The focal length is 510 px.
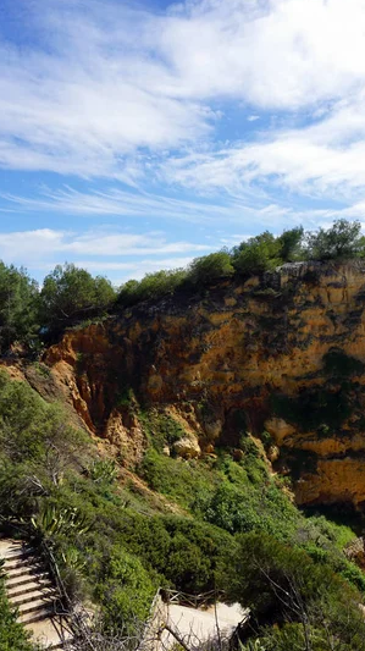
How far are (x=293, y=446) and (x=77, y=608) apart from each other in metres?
16.9

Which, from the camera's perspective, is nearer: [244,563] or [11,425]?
[244,563]

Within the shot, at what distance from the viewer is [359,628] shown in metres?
9.17

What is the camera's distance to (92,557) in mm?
11680

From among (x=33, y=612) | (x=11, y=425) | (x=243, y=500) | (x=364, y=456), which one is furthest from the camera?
(x=364, y=456)

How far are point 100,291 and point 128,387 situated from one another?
5.18 meters

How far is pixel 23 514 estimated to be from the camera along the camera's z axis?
42.0 ft

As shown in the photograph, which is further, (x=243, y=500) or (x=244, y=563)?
(x=243, y=500)

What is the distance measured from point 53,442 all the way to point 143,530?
4.18 metres

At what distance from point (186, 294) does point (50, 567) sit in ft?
57.5

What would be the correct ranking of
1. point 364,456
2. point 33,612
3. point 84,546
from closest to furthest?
point 33,612 → point 84,546 → point 364,456

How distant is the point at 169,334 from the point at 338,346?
9.19m

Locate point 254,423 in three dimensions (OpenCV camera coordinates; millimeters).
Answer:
(3630, 4929, 25465)

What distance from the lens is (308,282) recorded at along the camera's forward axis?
27.4 meters

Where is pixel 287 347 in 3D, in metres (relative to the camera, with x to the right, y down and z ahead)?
(5.45, 1.15, 26.37)

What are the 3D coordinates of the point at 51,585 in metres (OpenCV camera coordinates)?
(-2.84, 5.65, 10.82)

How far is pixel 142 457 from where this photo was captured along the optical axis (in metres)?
21.5

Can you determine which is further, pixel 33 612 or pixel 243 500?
pixel 243 500

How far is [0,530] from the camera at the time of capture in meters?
12.4

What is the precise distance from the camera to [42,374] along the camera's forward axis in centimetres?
2185

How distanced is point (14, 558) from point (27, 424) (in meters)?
5.34

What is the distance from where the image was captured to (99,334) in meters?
24.6

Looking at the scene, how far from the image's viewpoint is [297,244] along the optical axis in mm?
29348
